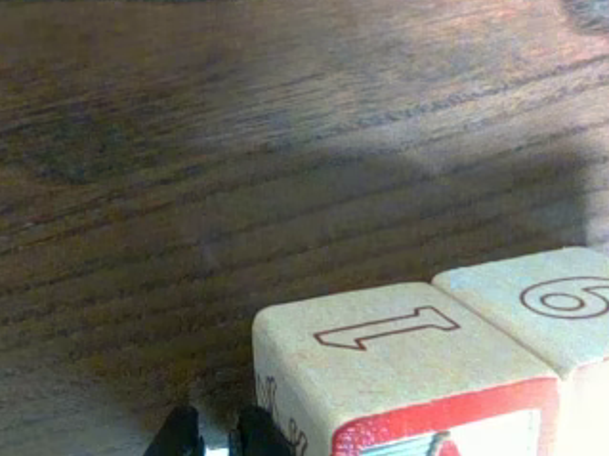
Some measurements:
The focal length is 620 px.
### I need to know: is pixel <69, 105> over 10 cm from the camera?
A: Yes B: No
B: No

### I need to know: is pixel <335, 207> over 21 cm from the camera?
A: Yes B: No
B: No

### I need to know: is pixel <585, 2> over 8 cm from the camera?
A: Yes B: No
A: Yes

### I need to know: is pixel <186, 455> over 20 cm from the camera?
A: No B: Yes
A: No

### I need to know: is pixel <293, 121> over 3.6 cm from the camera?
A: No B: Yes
B: Yes

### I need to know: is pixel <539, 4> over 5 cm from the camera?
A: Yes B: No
A: Yes

